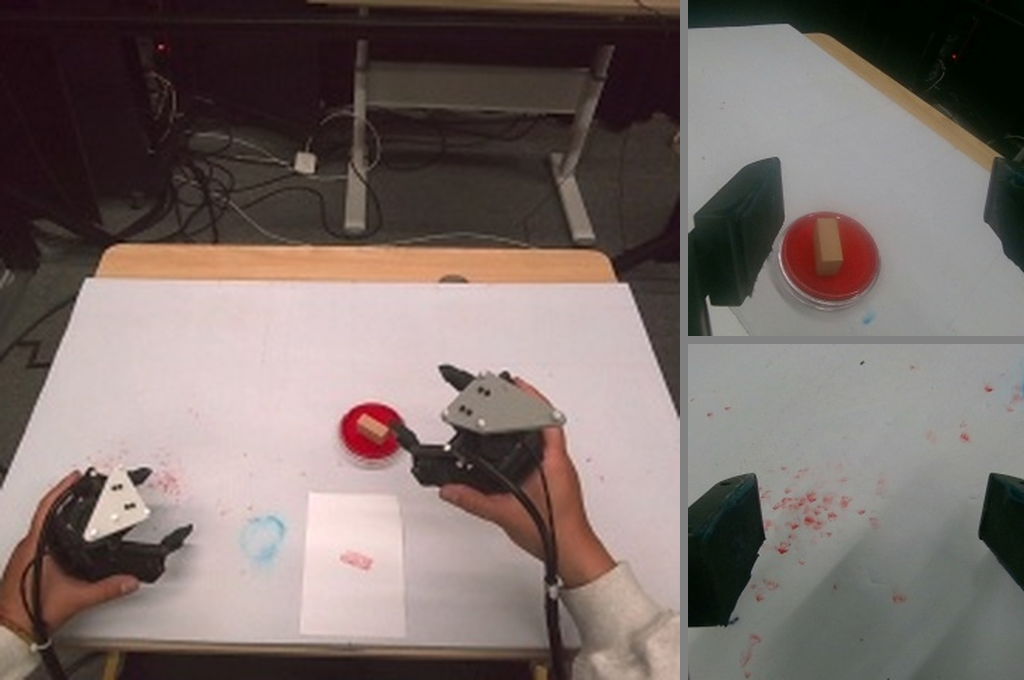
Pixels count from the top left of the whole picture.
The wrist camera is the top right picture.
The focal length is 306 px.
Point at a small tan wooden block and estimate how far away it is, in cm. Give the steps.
Location: (827, 245)
Opposite edges: (826, 218), (830, 274)
Span in pixels = sqrt((830 - 826)^2 + (274 - 218)^2) = 56 px
Real span: about 4.0 cm
Depth = focal length * real span / span in pixels = 306 * 4.0 / 56 = 21.9 cm
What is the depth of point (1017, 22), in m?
1.33
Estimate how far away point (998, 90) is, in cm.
162.3
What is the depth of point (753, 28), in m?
0.52
